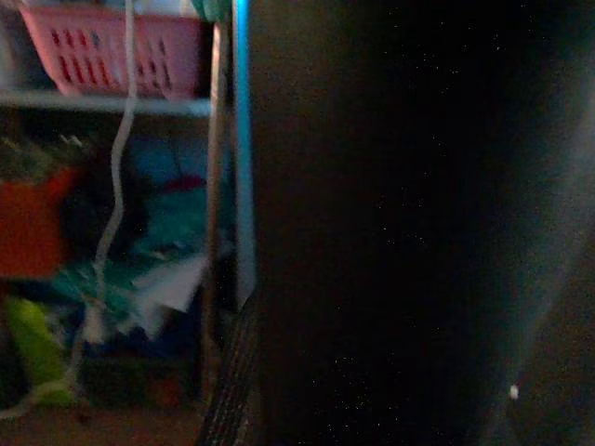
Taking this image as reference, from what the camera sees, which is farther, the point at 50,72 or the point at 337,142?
the point at 50,72

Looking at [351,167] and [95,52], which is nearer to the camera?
[351,167]

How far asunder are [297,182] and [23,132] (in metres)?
1.009

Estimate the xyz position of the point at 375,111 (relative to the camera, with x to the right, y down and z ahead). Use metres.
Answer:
(0.008, -0.011, 0.040)

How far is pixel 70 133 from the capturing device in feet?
2.781

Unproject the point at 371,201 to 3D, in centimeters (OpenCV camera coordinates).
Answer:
(0.9, -0.2, 4.4)

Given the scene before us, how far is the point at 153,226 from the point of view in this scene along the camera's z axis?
0.749 meters

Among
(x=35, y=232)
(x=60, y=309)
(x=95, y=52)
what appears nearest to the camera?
(x=95, y=52)

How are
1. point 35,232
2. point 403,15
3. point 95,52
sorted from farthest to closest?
point 35,232, point 95,52, point 403,15

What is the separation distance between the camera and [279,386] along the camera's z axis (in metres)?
0.055

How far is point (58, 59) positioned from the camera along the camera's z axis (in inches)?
21.98

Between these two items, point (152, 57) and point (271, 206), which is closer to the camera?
point (271, 206)

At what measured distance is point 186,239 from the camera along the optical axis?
2.560 ft

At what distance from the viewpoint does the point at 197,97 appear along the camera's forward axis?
0.620 meters

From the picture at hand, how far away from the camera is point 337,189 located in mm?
44

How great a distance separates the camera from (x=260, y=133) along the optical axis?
42 millimetres

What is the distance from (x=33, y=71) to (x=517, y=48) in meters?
0.779

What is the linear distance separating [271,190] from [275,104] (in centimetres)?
1.0

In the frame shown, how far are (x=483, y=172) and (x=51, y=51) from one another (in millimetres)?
679

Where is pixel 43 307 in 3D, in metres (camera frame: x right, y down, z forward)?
(-0.516, 0.181, 0.769)

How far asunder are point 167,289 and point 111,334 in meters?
0.197

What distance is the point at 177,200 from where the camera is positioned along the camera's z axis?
829mm
